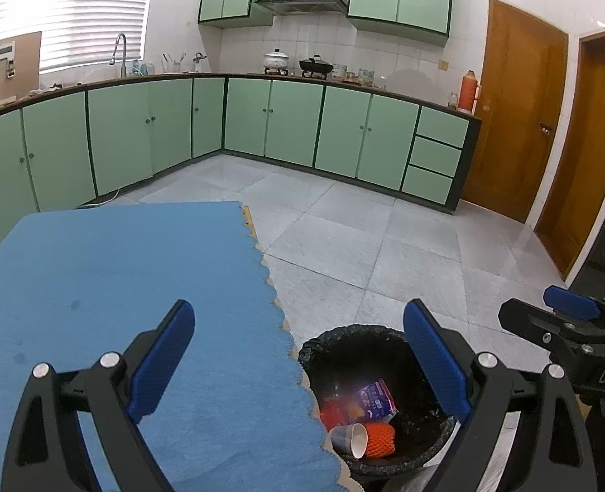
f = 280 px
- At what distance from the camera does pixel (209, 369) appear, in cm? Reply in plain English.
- From the viewpoint of this photo, pixel (209, 369) is 24.6 cm away.
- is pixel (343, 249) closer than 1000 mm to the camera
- Nope
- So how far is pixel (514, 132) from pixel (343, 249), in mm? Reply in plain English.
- Taking depth into account, pixel (514, 132) and pixel (343, 249) are 2071 mm apart.
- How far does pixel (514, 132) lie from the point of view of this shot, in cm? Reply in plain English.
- Pixel (514, 132) has a depth from the camera of 184.1 cm.
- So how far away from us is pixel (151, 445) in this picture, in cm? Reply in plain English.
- From where the picture was taken, pixel (151, 445) is about 16.7 cm away.
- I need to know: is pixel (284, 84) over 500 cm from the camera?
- Nope
